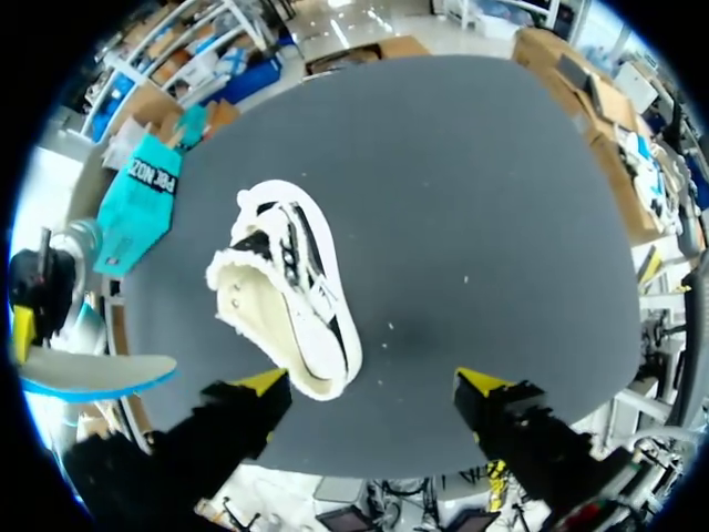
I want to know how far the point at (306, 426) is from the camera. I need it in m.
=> Its depth is about 0.257 m.
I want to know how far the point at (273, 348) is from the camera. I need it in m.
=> Its depth is about 0.210 m.
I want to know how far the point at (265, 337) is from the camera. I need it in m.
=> Its depth is about 0.207 m.
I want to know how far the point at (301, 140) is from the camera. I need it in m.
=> Its depth is about 0.298 m.
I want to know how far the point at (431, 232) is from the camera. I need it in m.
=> Its depth is about 0.251 m.
